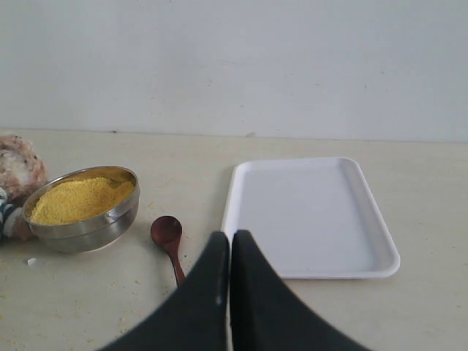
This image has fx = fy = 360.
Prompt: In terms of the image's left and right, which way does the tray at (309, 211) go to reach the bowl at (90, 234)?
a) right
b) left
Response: b) left

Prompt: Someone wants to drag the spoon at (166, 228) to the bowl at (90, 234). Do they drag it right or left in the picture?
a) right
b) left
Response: b) left

